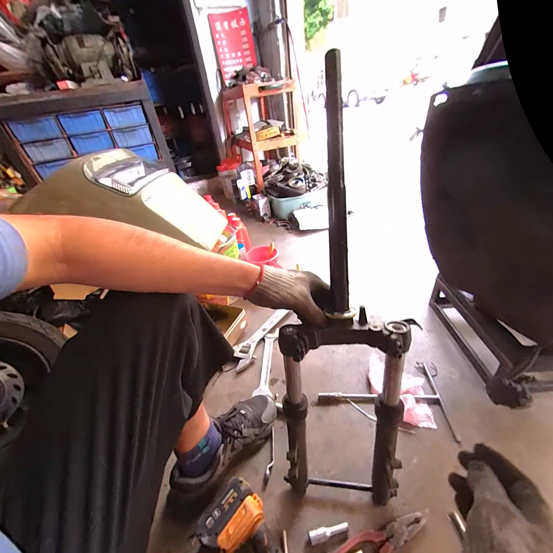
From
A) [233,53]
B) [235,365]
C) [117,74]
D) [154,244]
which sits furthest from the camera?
[233,53]

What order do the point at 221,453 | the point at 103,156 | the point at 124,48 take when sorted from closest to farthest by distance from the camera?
the point at 221,453, the point at 103,156, the point at 124,48

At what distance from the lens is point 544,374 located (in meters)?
0.684

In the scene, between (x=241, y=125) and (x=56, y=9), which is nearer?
(x=56, y=9)

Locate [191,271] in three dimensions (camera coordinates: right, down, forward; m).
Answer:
(-0.107, -0.007, 0.320)

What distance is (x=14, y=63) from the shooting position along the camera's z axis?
1.275 m

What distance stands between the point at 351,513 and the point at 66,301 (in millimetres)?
982

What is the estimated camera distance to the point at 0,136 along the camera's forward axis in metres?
1.295

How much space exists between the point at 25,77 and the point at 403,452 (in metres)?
2.259

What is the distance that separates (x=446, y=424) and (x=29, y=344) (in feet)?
3.552

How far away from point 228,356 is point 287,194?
1382mm

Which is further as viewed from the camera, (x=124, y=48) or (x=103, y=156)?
(x=124, y=48)

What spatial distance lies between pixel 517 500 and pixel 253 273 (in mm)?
356

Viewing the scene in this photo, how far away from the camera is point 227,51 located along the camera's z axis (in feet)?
6.638

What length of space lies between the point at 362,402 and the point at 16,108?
2.065 meters

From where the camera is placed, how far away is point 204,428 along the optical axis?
1.595 ft

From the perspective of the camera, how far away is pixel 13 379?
638 millimetres

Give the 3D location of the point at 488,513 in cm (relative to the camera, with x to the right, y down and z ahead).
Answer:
(17.9, 20.0, 21.4)

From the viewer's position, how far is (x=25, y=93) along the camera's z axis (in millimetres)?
1289

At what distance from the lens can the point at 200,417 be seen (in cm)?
47.9

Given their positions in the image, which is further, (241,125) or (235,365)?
(241,125)

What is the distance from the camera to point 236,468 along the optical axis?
1.866 ft

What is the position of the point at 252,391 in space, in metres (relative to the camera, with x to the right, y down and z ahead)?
(-0.069, 0.332, 0.732)
